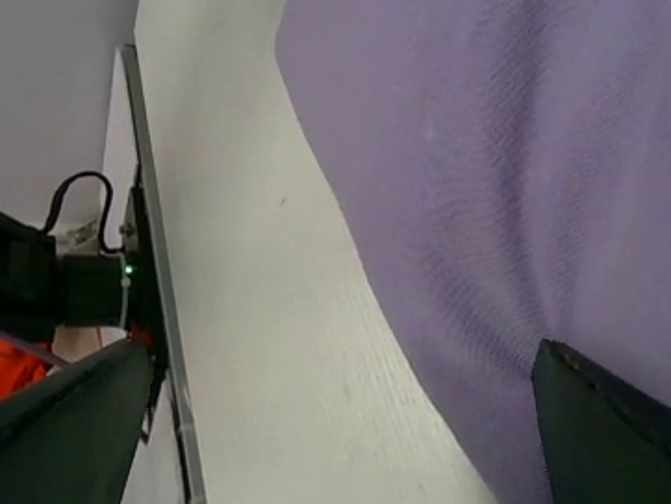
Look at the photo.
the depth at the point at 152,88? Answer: around 0.644 metres
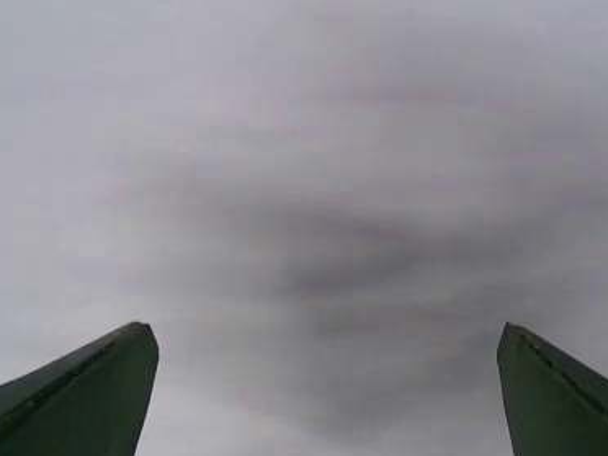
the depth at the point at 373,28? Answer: around 0.212 metres
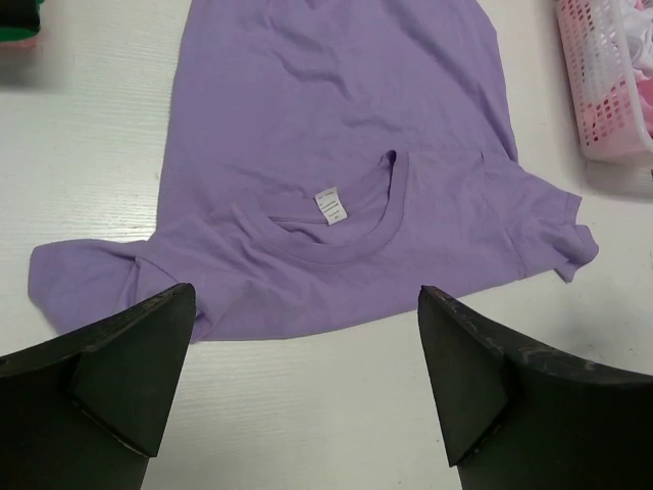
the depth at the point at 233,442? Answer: around 0.346 metres
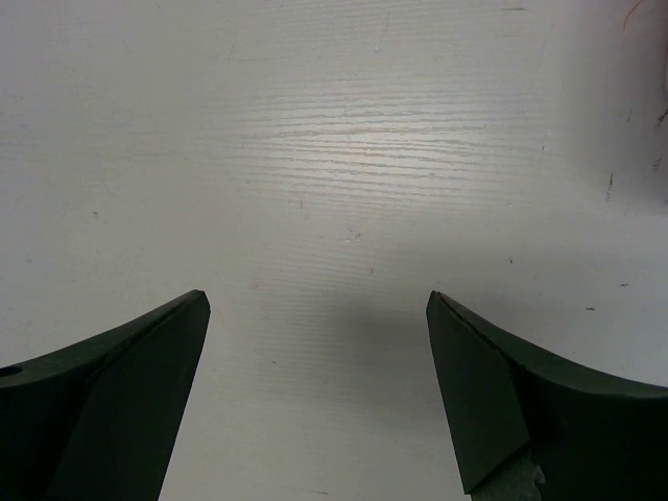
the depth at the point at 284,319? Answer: around 0.270 metres
